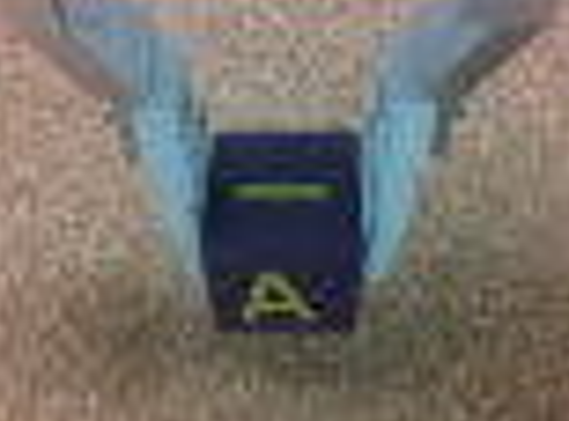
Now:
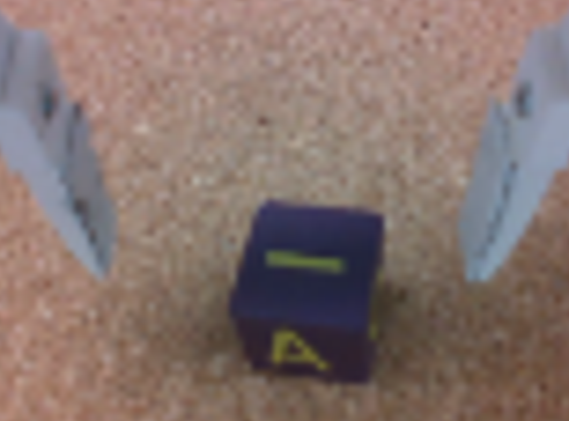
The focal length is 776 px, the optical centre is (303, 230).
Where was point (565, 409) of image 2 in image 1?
[501, 312]
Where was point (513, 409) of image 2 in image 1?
[457, 311]
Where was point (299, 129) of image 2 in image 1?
[268, 63]
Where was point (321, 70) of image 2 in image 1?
[287, 12]
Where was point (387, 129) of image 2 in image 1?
[349, 69]
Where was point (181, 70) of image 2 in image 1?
[152, 1]
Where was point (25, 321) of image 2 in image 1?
[4, 222]
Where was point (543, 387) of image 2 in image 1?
[483, 294]
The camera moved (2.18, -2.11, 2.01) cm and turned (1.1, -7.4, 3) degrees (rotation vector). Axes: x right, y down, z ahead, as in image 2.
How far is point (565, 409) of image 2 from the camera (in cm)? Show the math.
In image 1: (501, 312)
Lens distortion: small
With the camera's turn undone = (501, 312) rotated by (-1.1, 7.4, -3) degrees = (617, 317)
Parallax in y = 317 - 409 = -92 px
Pixels from centre = 317 - 230 = 87 px
Depth = (focal length × move down - pixels from centre × move ahead) / parallax = (776 × (-2.11) - 87 × 2.01) / (-92) = (-1637.36 - 174.87) / (-92) = -1812.23 / (-92) = 19.7 cm
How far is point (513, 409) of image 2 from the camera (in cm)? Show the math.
In image 1: (457, 311)
Lens distortion: small
With the camera's turn undone = (457, 311) rotated by (-1.1, 7.4, -3) degrees = (570, 318)
Parallax in y = 318 - 409 = -91 px
Pixels from centre = 318 - 230 = 88 px
Depth = (focal length × move down - pixels from centre × move ahead) / parallax = (776 × (-2.11) - 88 × 2.01) / (-91) = (-1637.36 - 176.88) / (-91) = -1814.24 / (-91) = 19.9 cm
